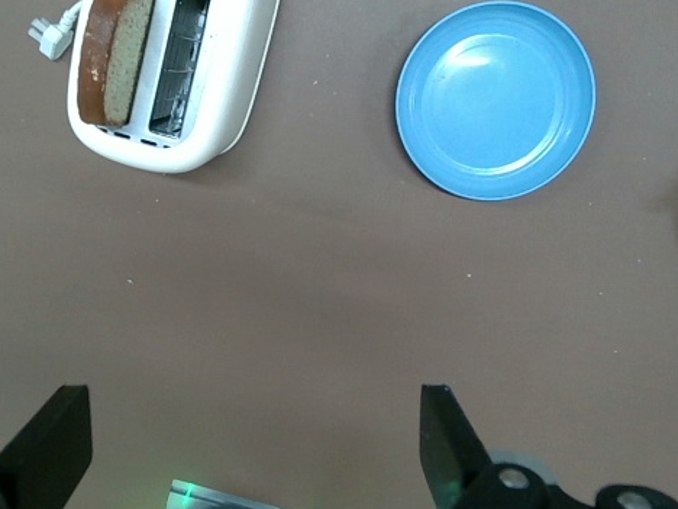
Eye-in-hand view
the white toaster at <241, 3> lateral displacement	3 cm to the left
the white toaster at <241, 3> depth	42 cm
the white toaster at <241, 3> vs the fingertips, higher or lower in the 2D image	higher
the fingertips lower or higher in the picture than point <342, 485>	higher
